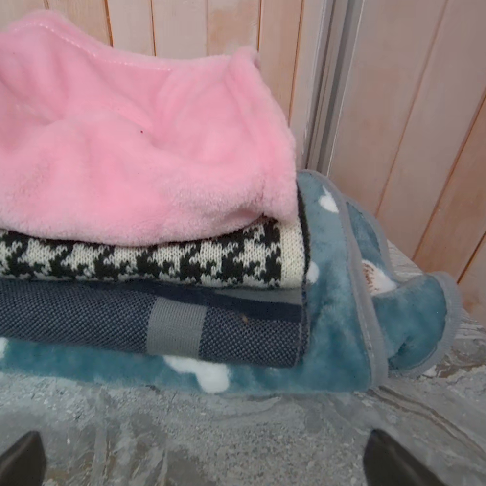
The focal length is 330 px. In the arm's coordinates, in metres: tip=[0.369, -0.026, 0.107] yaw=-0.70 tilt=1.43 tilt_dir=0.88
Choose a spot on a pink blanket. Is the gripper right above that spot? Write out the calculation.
Pink blanket: at (71, 141)
Spot straight below the gripper: below the image
Offset right in the image ≈ -0.084 m
Offset up in the image ≈ 0.152 m
Image right, in the arm's axes = (cos(yaw), sin(yaw)) = (cos(-0.70), sin(-0.70)) = (0.765, -0.644)
Image up, in the arm's axes = (-sin(yaw), cos(yaw)) = (0.644, 0.765)
Move = offset right * image right + offset up * image up = -0.084 * (0.765, -0.644) + 0.152 * (0.644, 0.765) = (0.034, 0.170) m
New position = tip + move = (0.369, -0.026) + (0.034, 0.170) = (0.403, 0.144) m
Distance to move = sqrt(0.034^2 + 0.170^2) = 0.173 m
Lined up (within 0.02 m)? 0.173 >= 0.02, so no
